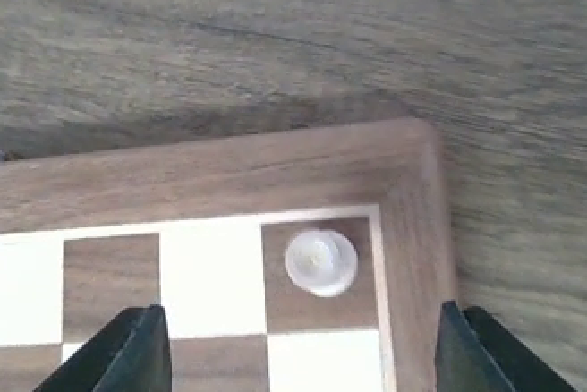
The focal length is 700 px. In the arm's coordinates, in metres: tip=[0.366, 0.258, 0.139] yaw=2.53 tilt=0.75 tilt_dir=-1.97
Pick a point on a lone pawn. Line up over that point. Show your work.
Lone pawn: pixel (321, 260)
Going straight down, the gripper lands at: (369, 331)
Error right in the picture ≈ -0.008 m
Error up in the picture ≈ 0.016 m
Picture right, in the arm's axes = (cos(yaw), sin(yaw)) = (cos(2.53), sin(2.53)) = (-0.819, 0.574)
Picture up, in the arm's axes = (-sin(yaw), cos(yaw)) = (-0.574, -0.819)
Move = error right × picture right + error up × picture up = -0.008 × (-0.819, 0.574) + 0.016 × (-0.574, -0.819) = (-0.003, -0.018) m
New position = tip + move = (0.366, 0.258) + (-0.003, -0.018) = (0.363, 0.240) m
Length of the move = √((-0.003)² + (-0.018)²) = 0.018 m
Lined up already (within 0.02 m)? 0.018 < 0.02, so yes
